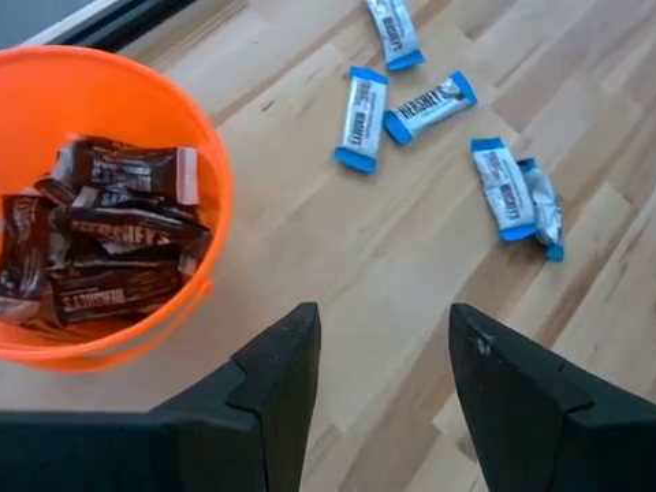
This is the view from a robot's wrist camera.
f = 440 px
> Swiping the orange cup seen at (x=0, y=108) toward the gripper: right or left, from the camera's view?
right
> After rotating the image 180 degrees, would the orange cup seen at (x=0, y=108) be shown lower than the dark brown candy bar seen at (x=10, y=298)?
yes
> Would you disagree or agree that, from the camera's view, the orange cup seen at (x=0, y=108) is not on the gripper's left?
disagree
